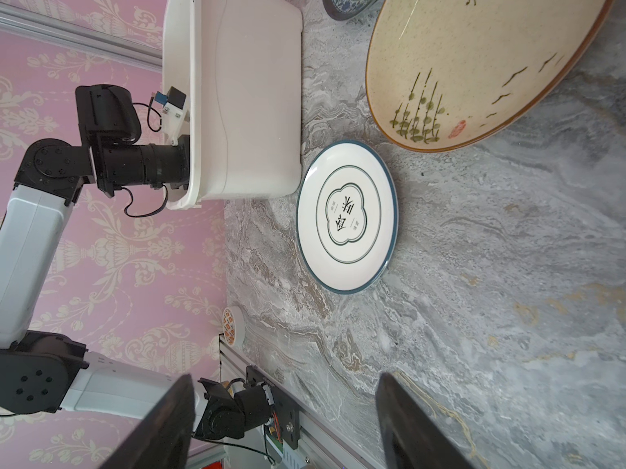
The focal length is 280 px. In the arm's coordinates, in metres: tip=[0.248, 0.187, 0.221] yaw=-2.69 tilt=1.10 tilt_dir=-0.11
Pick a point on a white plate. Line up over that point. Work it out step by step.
White plate: at (347, 205)
Where the gripper would land: (529, 313)
Offset right in the image ≈ -0.176 m
Offset up in the image ≈ 0.094 m
Image right, in the arm's axes = (cos(yaw), sin(yaw)) = (cos(-2.69), sin(-2.69)) = (-0.900, -0.436)
Image up, in the arm's axes = (-sin(yaw), cos(yaw)) = (0.436, -0.900)
Move = offset right × image right + offset up × image up = -0.176 × (-0.900, -0.436) + 0.094 × (0.436, -0.900) = (0.199, -0.008) m
New position = tip + move = (0.248, 0.187) + (0.199, -0.008) = (0.447, 0.179) m
Distance to move = √(0.199² + (-0.008)²) = 0.199 m
Lined up before moving (within 0.02 m)? 0.199 ≥ 0.02, so no
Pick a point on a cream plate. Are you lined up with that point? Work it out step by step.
Cream plate: at (470, 55)
Where the gripper would land: (529, 313)
Offset right in the image ≈ -0.031 m
Offset up in the image ≈ 0.196 m
Image right, in the arm's axes = (cos(yaw), sin(yaw)) = (cos(-2.69), sin(-2.69)) = (-0.900, -0.436)
Image up, in the arm's axes = (-sin(yaw), cos(yaw)) = (0.436, -0.900)
Move = offset right × image right + offset up × image up = -0.031 × (-0.900, -0.436) + 0.196 × (0.436, -0.900) = (0.113, -0.163) m
New position = tip + move = (0.248, 0.187) + (0.113, -0.163) = (0.361, 0.024) m
Distance to move = √(0.113² + (-0.163)²) = 0.198 m
Lined up (within 0.02 m)? 0.198 ≥ 0.02, so no
